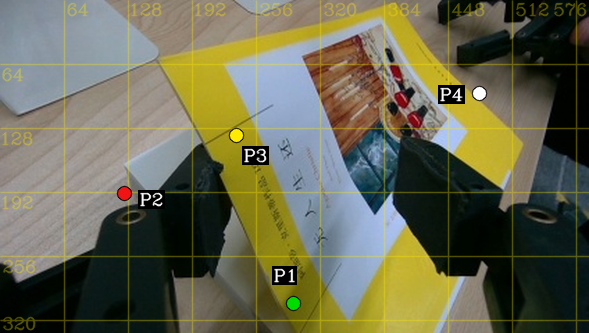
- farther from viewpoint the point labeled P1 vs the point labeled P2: the point labeled P2
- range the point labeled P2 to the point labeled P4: 293 millimeters
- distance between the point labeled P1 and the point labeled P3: 64 millimeters
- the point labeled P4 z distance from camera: 274 millimeters
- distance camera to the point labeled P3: 105 millimeters
